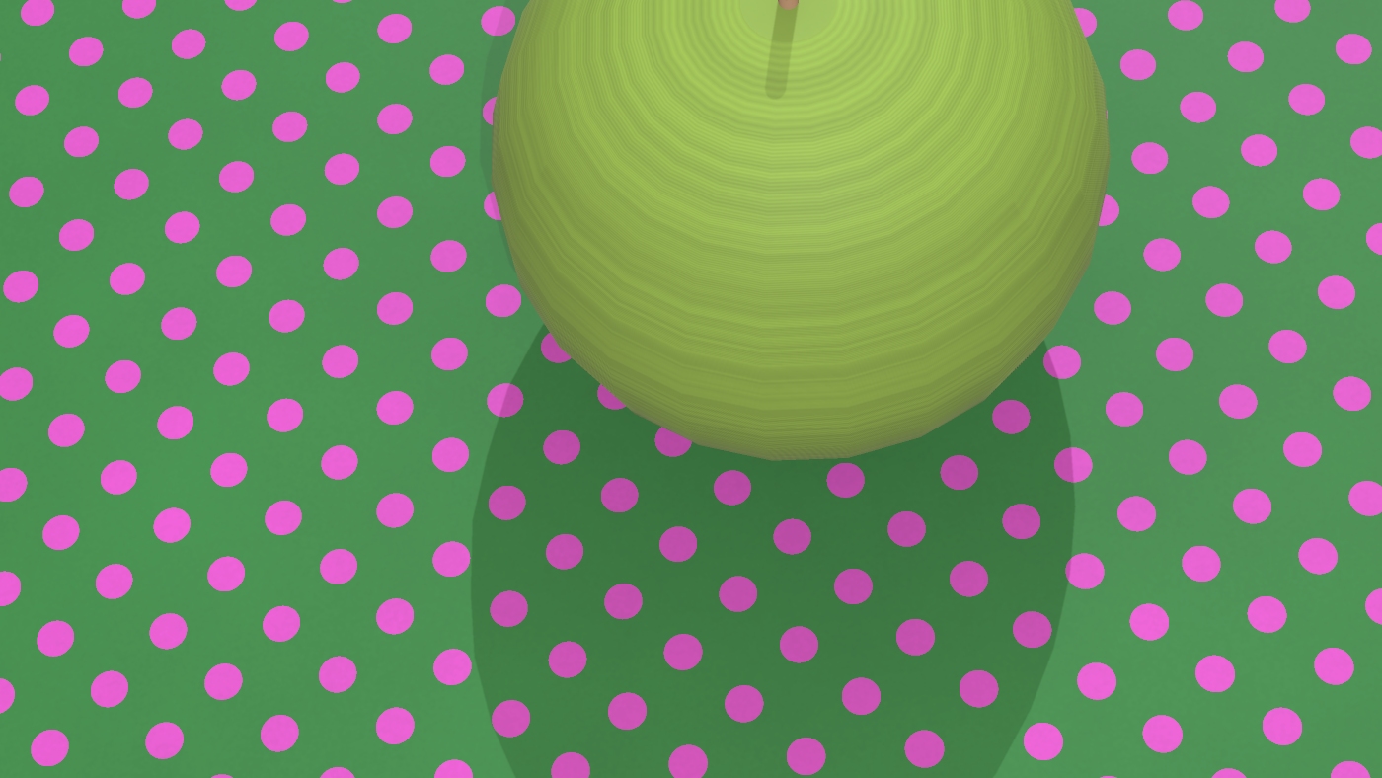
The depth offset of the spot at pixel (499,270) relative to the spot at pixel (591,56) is 7 cm.
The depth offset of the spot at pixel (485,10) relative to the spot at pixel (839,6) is 9 cm.
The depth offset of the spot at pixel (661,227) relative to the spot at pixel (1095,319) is -6 cm.
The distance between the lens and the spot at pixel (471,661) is 39 cm.
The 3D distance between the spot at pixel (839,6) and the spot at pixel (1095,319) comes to 8 cm.
